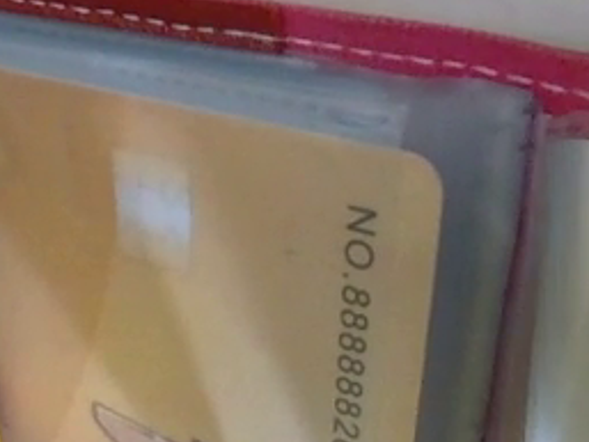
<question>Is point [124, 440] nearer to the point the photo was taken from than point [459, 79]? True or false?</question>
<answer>false</answer>
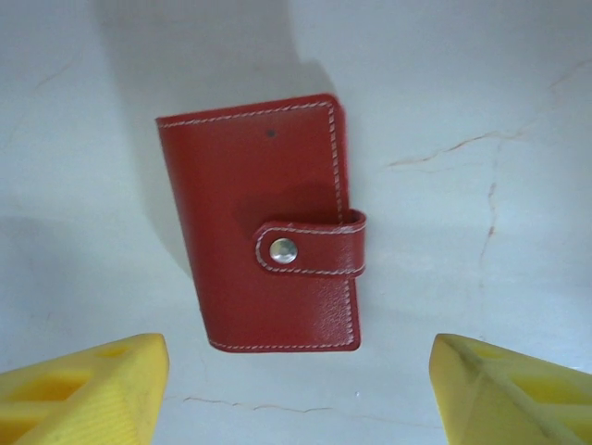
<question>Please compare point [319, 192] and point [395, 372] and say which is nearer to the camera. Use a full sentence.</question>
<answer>In the comparison between point [319, 192] and point [395, 372], the closer to the camera is point [319, 192].</answer>
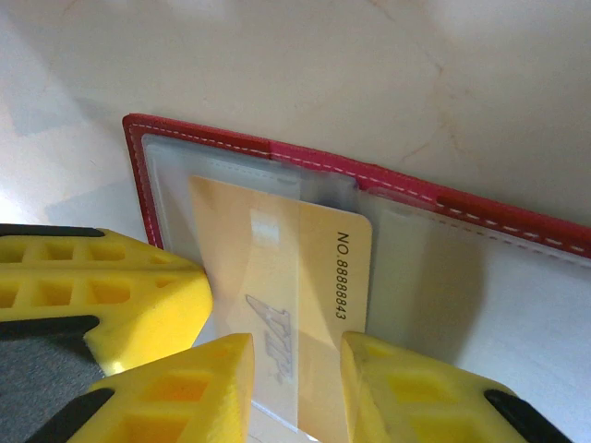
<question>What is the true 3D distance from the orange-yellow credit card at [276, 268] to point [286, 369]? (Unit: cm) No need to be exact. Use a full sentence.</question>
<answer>The estimated distance from point [286, 369] to the orange-yellow credit card at [276, 268] is 4 cm.</answer>
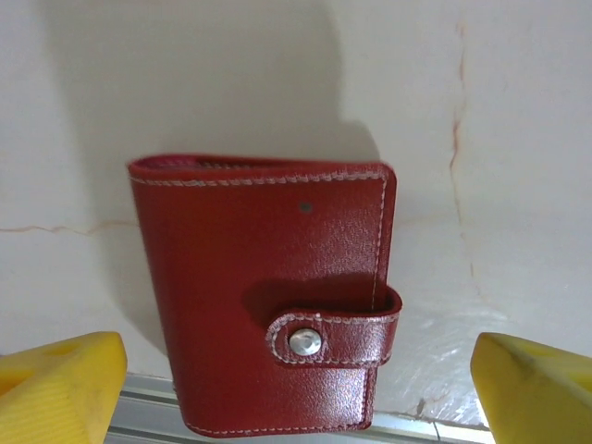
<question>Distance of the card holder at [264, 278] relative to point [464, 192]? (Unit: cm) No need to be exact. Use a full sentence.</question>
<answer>Measured point to point, point [464, 192] and the card holder at [264, 278] are 6 cm apart.</answer>
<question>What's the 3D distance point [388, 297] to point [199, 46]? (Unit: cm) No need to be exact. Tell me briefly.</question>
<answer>The distance separating point [388, 297] and point [199, 46] is roughly 9 cm.</answer>
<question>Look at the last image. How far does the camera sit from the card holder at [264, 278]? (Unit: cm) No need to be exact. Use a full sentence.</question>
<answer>The card holder at [264, 278] lies at roughly 10 cm from the camera.</answer>
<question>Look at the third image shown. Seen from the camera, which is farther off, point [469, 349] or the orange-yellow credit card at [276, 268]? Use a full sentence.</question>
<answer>Ranking point [469, 349] and the orange-yellow credit card at [276, 268] by depth, the farther comes out as the orange-yellow credit card at [276, 268].</answer>
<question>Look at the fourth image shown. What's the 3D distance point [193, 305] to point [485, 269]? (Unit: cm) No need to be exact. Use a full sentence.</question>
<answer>A string stretched from point [193, 305] to point [485, 269] would measure 9 cm.</answer>
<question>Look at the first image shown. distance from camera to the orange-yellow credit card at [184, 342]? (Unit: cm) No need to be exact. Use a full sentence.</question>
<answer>The estimated depth of the orange-yellow credit card at [184, 342] from the camera is 9 cm.</answer>
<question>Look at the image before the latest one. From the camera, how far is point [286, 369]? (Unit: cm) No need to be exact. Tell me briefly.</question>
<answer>The depth of point [286, 369] is 12 cm.</answer>
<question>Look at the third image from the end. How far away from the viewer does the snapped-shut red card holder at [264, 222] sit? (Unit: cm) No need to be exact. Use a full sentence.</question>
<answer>The distance between the camera and the snapped-shut red card holder at [264, 222] comes out to 14 cm.</answer>
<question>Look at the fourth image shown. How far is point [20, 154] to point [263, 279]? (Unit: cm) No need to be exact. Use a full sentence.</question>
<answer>Measured point to point, point [20, 154] and point [263, 279] are 9 cm apart.</answer>
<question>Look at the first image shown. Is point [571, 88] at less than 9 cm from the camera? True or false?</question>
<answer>true</answer>
